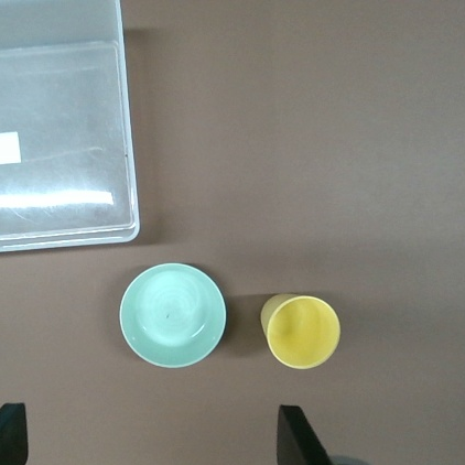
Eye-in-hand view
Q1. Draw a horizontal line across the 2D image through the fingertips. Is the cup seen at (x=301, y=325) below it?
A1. no

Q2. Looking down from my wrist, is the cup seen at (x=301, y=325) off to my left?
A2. no

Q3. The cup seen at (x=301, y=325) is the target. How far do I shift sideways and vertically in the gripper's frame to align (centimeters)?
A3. 15.8 cm right, then 3.7 cm down

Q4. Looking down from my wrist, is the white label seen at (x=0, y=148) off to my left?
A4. yes

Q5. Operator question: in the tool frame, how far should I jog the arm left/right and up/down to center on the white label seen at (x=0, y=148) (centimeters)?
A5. 20.0 cm left, then 17.5 cm up

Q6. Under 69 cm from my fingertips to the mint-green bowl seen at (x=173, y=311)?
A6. yes

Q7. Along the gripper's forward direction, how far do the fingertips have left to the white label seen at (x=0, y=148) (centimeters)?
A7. 35.3 cm

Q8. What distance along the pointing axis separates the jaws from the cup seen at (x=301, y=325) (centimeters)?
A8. 35.0 cm

